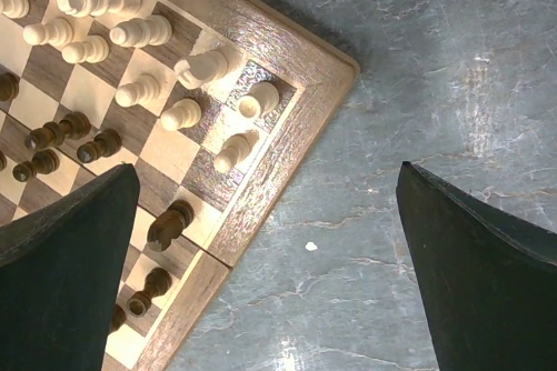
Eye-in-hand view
(1) Which side edge of the image, left or right, would the dark pawn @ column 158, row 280 reach first if pushed sideways along the shortest route out?
Solution: left
(2) If the gripper and the dark pawn were listed in the camera's left-to-right order, would the dark pawn come first?
Solution: yes
